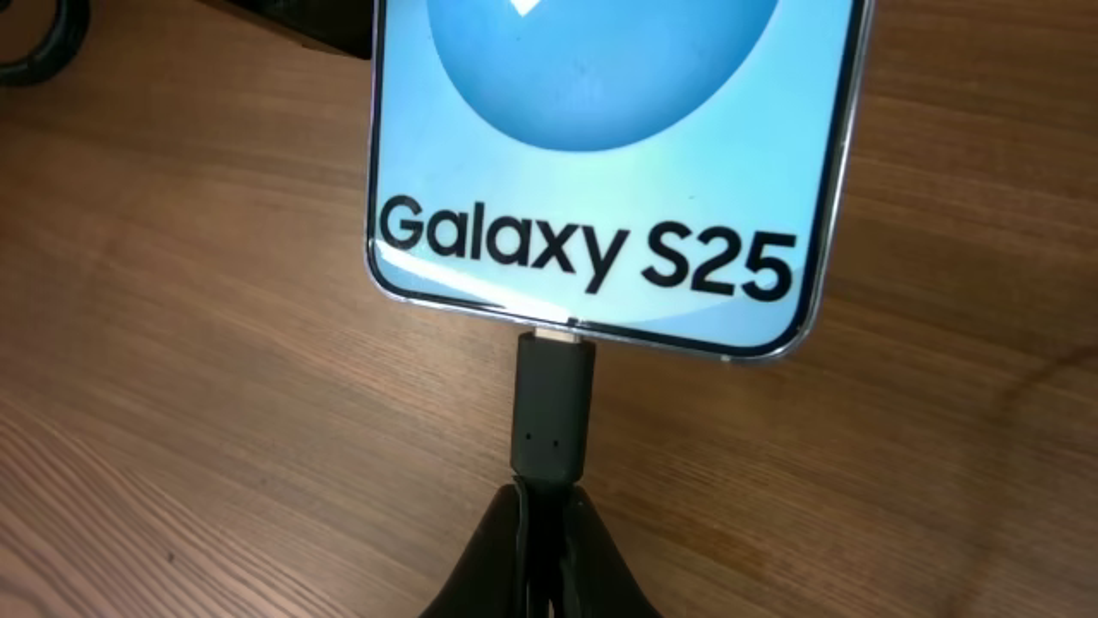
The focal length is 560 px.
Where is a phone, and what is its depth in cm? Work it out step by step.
Position in the image: (609, 157)
Endpoints: (370, 163), (842, 182)
Span in the image = sqrt((842 - 370)**2 + (182 - 163)**2) = 472 px
Actual span ~ 6.8 cm
Depth = focal length * actual span / span in the image = 560 * 6.8 / 472 = 8.1 cm
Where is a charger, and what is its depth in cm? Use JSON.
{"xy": [553, 404], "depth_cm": 9.0}
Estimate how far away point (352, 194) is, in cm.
42.7
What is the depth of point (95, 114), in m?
0.541
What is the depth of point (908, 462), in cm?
28.2
